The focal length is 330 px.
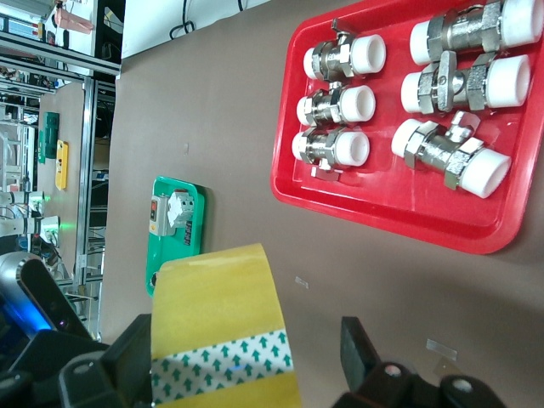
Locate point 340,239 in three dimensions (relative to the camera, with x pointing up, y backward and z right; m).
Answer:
(-0.046, -0.451, 0.091)

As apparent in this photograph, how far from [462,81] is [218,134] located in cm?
49.9

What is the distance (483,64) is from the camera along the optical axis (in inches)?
10.95

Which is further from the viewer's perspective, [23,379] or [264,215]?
[264,215]

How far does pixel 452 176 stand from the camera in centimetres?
29.6

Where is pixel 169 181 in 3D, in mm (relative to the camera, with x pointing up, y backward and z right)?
(60, -827, -263)

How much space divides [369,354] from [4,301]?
0.27m

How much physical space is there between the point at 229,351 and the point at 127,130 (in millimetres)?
1213

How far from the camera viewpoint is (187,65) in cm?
82.0

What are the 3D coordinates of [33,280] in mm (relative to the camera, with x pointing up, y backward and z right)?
(-57, -247, -182)

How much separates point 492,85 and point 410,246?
7.10 inches

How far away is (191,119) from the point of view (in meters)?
0.79

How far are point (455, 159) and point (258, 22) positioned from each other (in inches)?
18.23

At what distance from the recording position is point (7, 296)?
0.799 feet

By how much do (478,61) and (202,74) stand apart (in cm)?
61.1

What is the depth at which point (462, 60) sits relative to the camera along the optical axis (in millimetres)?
320

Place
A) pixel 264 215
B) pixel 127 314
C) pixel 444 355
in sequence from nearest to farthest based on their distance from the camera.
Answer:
pixel 444 355, pixel 264 215, pixel 127 314

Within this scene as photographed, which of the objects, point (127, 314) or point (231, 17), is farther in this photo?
point (127, 314)

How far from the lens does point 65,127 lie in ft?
7.42

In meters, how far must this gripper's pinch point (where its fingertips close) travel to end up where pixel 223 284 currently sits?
0.04

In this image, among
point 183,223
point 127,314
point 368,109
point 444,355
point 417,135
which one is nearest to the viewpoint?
point 417,135

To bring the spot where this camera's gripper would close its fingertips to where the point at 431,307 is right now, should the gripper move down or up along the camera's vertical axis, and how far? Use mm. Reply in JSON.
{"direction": "down", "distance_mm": 51}

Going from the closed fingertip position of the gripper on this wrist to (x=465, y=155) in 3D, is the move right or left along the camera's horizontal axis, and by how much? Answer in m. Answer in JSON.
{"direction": "right", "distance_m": 0.179}

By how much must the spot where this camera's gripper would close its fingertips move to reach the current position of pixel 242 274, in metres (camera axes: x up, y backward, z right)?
(0.030, 0.020, -0.003)

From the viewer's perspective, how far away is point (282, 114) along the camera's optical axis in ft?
1.65

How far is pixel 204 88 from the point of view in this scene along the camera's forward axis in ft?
2.45

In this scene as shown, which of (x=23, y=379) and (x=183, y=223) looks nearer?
(x=23, y=379)
